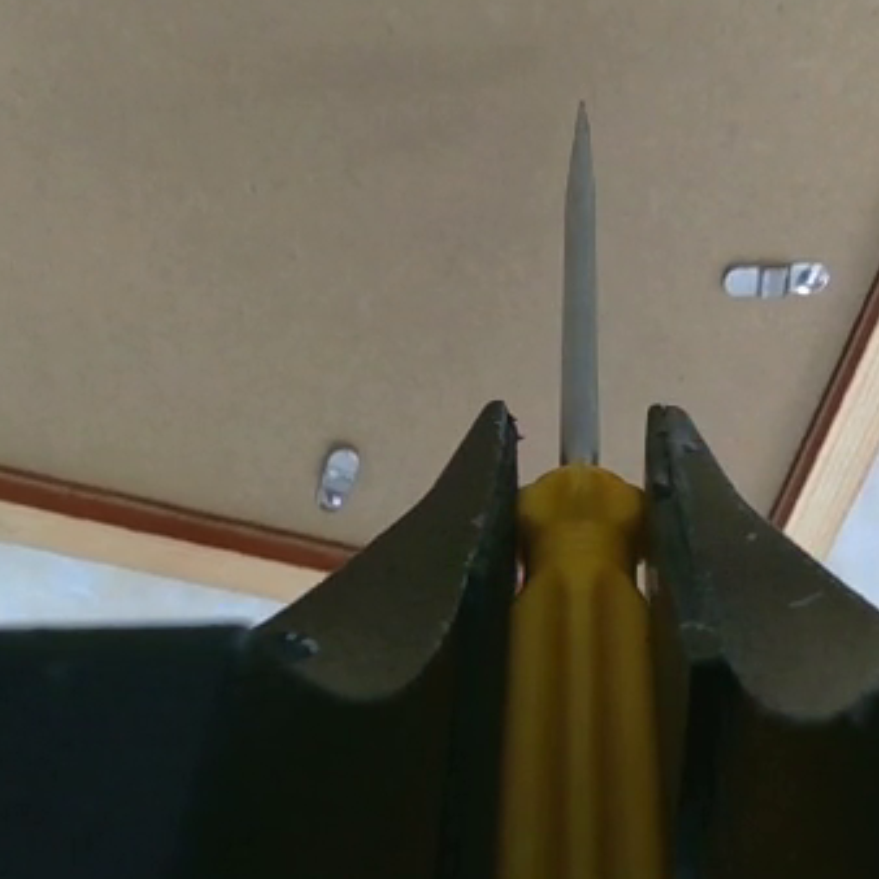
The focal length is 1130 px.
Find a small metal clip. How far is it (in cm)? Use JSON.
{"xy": [752, 279], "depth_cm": 26.5}
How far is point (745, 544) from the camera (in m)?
0.10
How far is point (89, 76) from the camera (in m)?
0.24
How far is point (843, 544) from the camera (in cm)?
31.2
